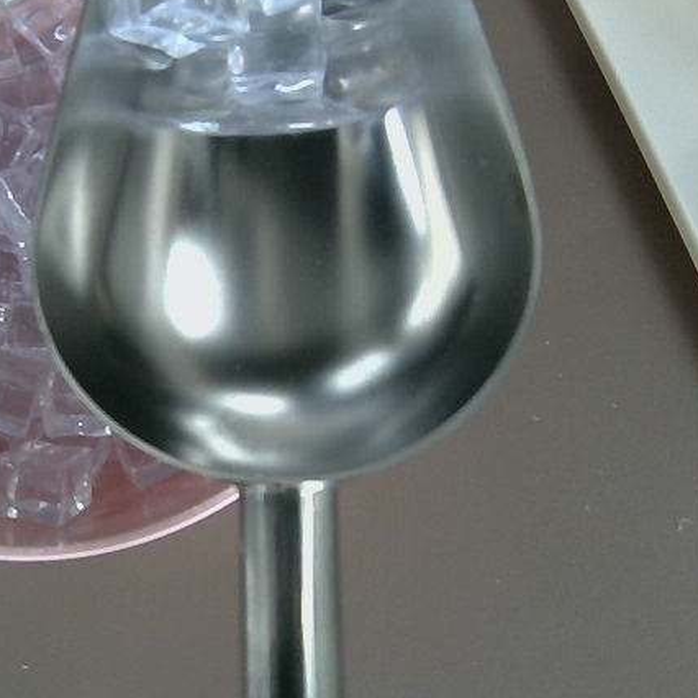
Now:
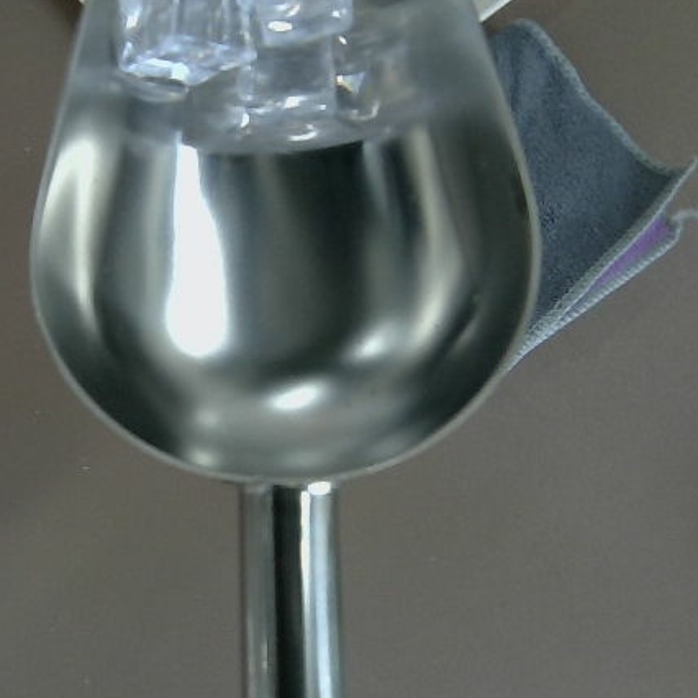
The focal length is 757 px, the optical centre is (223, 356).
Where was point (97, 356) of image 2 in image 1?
moved
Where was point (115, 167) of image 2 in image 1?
moved
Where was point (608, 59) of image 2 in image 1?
out of view
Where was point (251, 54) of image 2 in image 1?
moved
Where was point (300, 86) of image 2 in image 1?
moved
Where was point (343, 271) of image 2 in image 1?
moved
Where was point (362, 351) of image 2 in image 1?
moved
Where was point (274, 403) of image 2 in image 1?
moved
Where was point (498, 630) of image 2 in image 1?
out of view
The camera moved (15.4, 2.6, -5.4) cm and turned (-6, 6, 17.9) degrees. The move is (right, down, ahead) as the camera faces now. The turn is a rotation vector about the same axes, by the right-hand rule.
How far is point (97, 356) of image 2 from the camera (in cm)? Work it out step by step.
In image 1: it moved, so can't triangulate
Estimated depth ≈ 13.7 cm
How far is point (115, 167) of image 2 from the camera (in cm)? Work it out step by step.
In image 1: it moved, so can't triangulate
Estimated depth ≈ 14.5 cm
